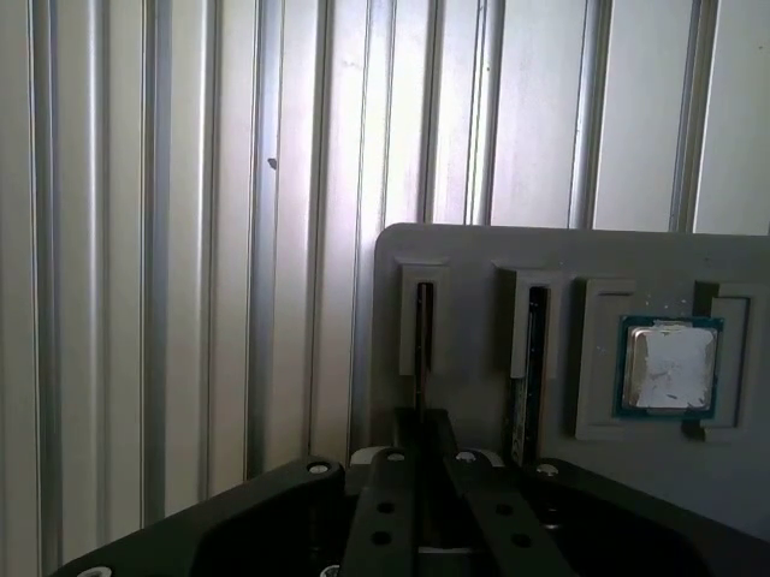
Which half, top or bottom, does the square silver processor chip at column 669, row 355 occupy after the frame is given a three-quarter turn clockwise? top
Would the part of the grey parts tray at column 603, row 277 survive a crop that discards the right half of the image? no
Would the horizontal pixel coordinate of the centre be smaller than that of the square silver processor chip at column 669, row 355? yes
